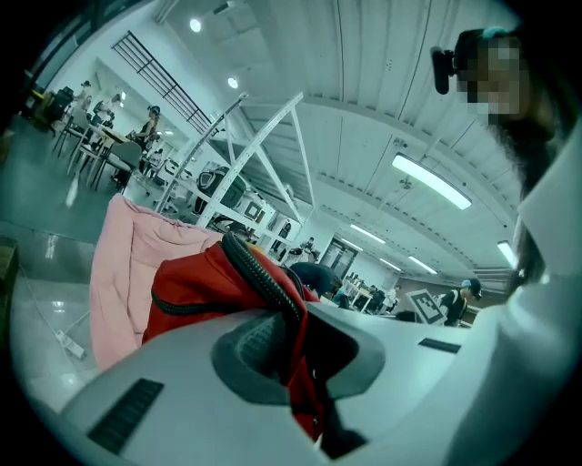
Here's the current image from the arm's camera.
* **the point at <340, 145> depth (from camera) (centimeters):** 199.7
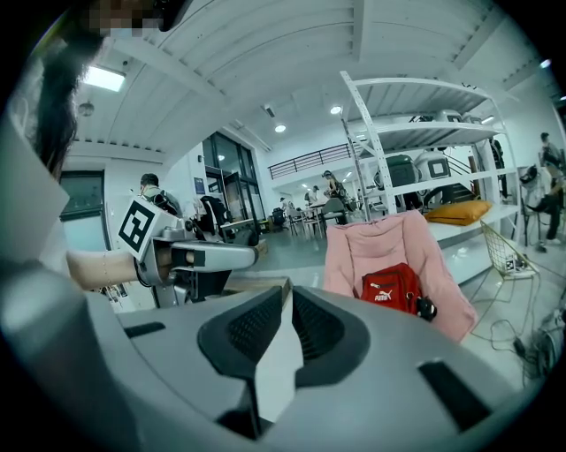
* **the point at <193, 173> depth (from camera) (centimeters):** 277.5
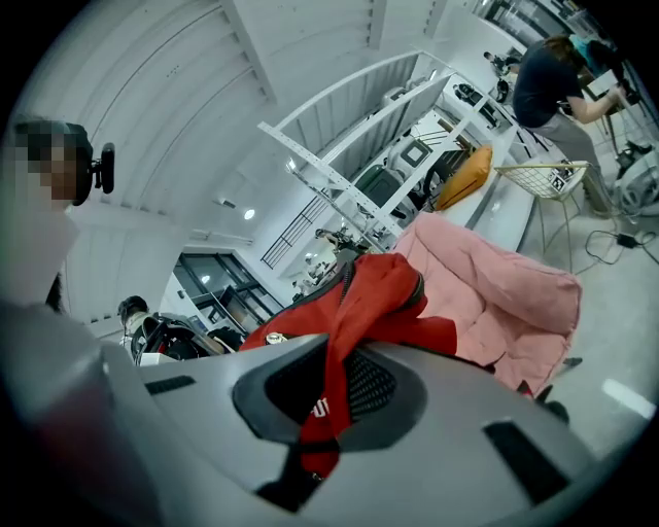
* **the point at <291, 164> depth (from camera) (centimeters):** 121.3
